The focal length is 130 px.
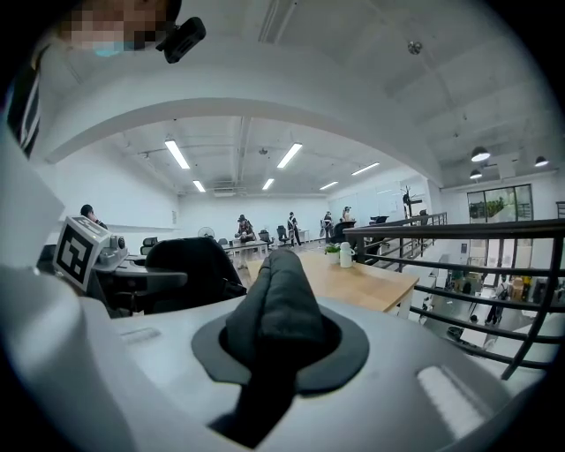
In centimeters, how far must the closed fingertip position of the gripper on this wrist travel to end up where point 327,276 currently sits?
81.1

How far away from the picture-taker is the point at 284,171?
5.699m

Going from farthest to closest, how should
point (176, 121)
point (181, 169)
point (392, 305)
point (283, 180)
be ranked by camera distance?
1. point (283, 180)
2. point (181, 169)
3. point (176, 121)
4. point (392, 305)

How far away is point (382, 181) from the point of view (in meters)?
4.753

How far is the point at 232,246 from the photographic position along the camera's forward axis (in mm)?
3131

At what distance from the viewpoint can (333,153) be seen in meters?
4.409

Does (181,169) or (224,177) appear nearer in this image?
(181,169)

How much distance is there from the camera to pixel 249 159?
4265 mm

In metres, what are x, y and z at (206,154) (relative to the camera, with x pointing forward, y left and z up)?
(3.349, 2.270, 2.096)

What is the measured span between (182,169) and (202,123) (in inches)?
88.86

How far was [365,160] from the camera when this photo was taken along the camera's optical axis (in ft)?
15.848

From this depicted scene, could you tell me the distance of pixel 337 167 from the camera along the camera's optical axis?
5551 mm

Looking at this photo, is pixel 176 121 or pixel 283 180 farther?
pixel 283 180

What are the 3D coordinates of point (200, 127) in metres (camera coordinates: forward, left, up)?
(2.258, 1.804, 2.159)

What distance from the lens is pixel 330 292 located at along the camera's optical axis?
0.609m

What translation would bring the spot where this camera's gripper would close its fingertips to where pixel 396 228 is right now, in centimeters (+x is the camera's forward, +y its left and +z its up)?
(67.2, -81.4, 3.6)

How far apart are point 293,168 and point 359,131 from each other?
14.407 ft

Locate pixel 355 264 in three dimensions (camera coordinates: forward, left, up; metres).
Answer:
(0.955, -0.570, -0.305)

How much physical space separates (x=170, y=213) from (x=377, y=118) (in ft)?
22.264

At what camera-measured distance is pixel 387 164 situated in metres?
4.347

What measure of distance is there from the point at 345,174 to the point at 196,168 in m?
6.568

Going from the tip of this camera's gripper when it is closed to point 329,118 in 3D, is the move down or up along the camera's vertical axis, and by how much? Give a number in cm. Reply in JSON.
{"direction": "up", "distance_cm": 116.5}

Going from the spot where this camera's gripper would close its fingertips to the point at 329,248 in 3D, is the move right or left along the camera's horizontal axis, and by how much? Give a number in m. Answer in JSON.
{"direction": "right", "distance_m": 0.391}

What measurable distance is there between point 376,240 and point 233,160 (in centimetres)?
444.1

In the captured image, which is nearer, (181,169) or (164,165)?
(164,165)

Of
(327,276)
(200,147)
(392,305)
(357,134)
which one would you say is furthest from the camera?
(200,147)

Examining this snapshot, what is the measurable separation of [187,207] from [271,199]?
387.8 centimetres
